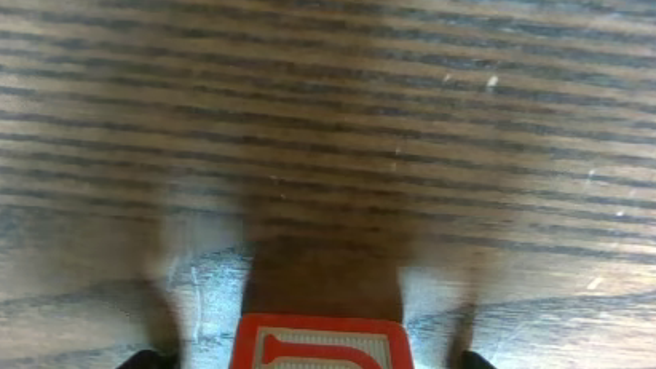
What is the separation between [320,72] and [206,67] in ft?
0.052

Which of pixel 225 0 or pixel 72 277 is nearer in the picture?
pixel 225 0

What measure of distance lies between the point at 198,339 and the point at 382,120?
2.11 inches

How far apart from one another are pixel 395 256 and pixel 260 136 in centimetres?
3.0

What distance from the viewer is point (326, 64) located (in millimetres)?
73

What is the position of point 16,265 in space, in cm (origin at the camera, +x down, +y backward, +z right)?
(1.4, -8.8, -5.5)

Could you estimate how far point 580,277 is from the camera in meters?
0.090

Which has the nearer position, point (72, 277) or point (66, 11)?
point (66, 11)

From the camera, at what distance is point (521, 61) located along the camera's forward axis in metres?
0.073

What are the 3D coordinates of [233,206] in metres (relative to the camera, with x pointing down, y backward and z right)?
(0.004, -0.083, -0.015)

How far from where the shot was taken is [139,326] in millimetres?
94

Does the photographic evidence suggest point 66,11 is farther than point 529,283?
No

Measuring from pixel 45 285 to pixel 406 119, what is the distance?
6.9 centimetres

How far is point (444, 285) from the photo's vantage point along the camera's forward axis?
9.0 cm

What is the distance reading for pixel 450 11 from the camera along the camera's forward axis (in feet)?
0.229

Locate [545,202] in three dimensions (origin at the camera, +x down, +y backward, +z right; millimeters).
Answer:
(3, -83, 34)

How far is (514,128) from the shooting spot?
7.7 centimetres

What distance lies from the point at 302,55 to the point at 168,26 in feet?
0.061

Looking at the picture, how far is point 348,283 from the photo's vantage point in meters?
0.090

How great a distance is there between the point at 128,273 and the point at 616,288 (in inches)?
3.32

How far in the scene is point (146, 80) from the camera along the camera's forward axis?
0.073 metres
